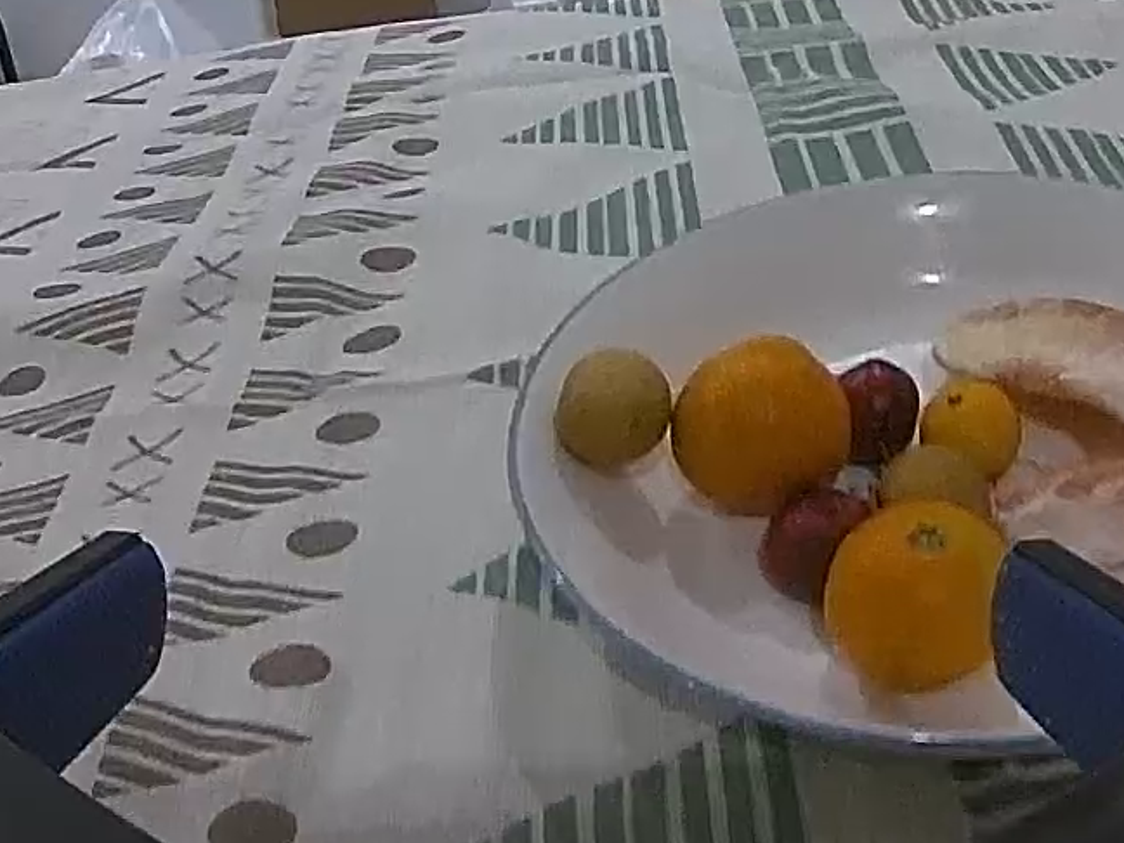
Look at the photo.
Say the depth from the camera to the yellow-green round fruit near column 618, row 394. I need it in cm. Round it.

about 28 centimetres

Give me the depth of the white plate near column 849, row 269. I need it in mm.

about 346 millimetres

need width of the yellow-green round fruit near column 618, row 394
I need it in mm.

about 25 millimetres

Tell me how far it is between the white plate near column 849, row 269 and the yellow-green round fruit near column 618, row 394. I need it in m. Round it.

about 0.09 metres

